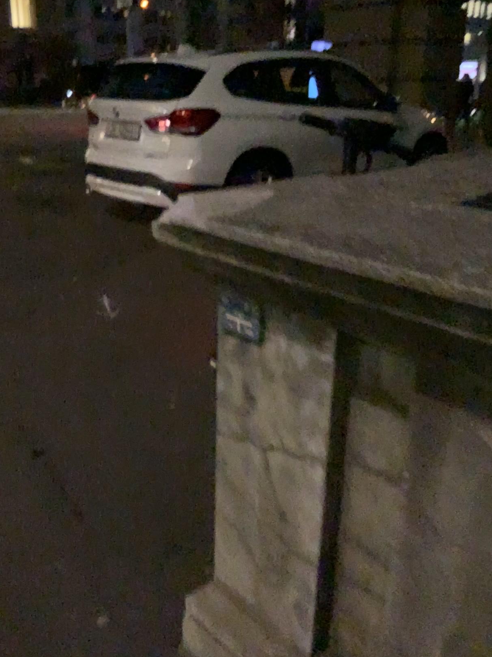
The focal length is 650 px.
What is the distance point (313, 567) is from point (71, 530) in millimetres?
999

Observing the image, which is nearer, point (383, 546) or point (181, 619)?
point (383, 546)

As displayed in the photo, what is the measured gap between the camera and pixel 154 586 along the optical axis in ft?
5.83

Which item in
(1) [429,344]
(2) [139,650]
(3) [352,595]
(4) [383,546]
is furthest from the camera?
(2) [139,650]

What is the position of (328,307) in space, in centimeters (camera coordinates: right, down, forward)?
(13, -3, 101)

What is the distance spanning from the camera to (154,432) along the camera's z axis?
2546 mm

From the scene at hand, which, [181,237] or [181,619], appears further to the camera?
[181,619]

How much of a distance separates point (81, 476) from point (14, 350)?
4.17 feet

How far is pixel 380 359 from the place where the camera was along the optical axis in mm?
1054

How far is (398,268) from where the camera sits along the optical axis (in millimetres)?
825

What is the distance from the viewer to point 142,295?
164 inches

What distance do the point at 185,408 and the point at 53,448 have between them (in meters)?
0.57

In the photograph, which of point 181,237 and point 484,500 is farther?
point 181,237

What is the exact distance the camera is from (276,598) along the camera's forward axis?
1334 millimetres

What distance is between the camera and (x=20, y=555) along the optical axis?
188cm

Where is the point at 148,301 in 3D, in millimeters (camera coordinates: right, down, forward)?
(-607, -168, 4055)

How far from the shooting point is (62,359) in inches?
126

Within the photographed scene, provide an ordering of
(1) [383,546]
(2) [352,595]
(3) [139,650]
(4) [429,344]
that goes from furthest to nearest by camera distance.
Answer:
1. (3) [139,650]
2. (2) [352,595]
3. (1) [383,546]
4. (4) [429,344]

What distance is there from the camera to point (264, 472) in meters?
1.28

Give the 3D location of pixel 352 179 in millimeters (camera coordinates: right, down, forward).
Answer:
(215, -299, 1308)

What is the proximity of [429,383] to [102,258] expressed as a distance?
4234mm

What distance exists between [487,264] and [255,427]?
0.61 metres

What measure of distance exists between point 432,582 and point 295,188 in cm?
70
